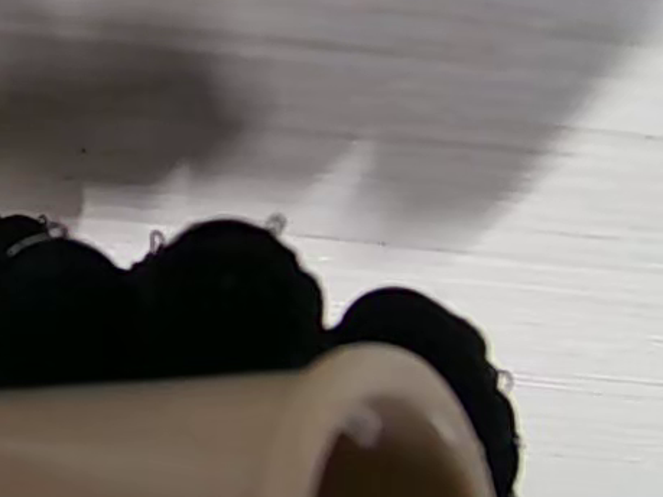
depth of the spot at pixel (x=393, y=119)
I'd say 106 millimetres.

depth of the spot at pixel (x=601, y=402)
I'd say 222 millimetres.

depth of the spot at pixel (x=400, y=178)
I'd say 120 millimetres.

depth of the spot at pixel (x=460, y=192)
I'd say 124 millimetres.

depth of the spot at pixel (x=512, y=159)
I'd say 116 millimetres.

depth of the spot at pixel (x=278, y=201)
I'd say 125 millimetres.

